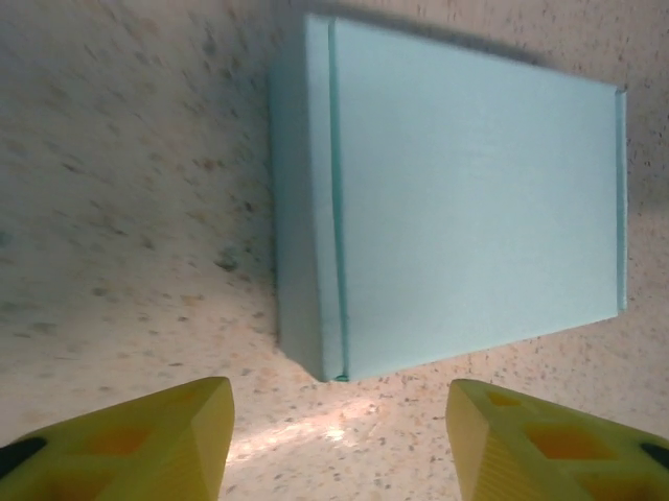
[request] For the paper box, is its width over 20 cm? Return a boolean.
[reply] false
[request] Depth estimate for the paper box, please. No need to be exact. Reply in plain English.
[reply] The camera is separated from the paper box by 14 cm.
